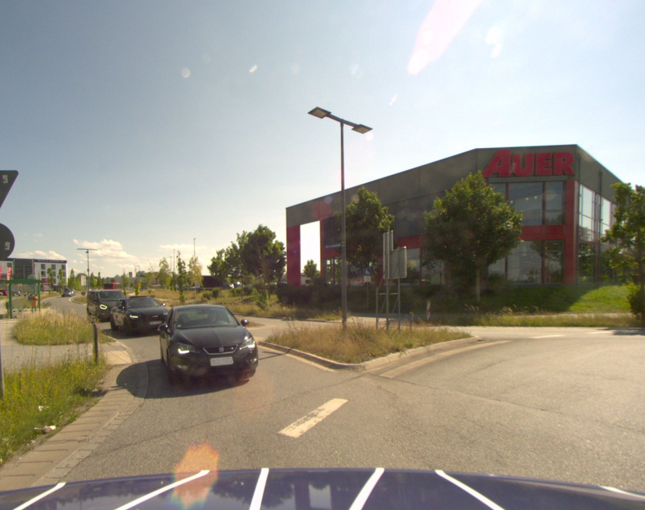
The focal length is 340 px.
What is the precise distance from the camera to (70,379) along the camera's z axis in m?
5.42

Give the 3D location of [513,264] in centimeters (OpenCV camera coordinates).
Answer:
(1612, 108, 3303)

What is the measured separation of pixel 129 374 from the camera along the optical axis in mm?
6975

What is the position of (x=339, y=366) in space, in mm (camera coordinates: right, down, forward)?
(305, 2360, 7086)

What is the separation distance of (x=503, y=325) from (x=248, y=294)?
34.3 meters

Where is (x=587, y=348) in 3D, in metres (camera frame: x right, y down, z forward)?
(6.99, 2.61, 10.31)

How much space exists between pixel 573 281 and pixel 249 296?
3140 centimetres

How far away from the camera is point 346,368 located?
23.0 feet

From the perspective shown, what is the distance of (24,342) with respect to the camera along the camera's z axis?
10062mm

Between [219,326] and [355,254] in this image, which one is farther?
[355,254]

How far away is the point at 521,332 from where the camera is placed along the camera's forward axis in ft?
46.4

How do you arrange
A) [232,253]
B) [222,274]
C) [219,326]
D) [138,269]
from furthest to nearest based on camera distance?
1. [138,269]
2. [222,274]
3. [232,253]
4. [219,326]

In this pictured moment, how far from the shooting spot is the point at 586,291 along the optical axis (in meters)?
25.7

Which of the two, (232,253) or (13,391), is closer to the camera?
(13,391)

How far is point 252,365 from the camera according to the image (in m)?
6.33

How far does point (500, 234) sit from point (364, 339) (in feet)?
52.6

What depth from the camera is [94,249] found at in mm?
41056

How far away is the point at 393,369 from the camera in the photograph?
24.2 ft

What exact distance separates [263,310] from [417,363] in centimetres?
1873

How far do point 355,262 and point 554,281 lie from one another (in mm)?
15476

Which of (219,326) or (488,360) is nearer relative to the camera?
(219,326)

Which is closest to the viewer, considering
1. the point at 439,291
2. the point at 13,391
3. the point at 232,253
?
the point at 13,391

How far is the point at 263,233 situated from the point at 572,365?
30335 millimetres
